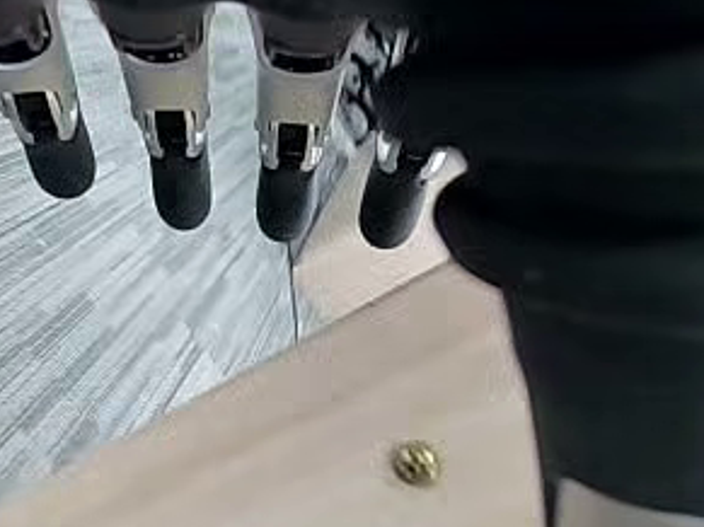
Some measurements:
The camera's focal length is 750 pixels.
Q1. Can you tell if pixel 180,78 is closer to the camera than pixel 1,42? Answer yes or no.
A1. No.

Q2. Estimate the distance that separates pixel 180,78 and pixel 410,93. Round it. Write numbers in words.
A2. Ten centimetres.

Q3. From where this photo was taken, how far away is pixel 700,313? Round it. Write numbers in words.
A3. Six centimetres.

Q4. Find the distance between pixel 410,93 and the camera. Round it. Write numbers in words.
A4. Seven centimetres.

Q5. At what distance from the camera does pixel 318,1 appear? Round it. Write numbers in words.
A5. Eight centimetres.

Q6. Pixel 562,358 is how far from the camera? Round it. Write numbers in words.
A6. Six centimetres.

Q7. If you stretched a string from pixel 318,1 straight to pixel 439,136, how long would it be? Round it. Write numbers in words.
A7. Two centimetres.

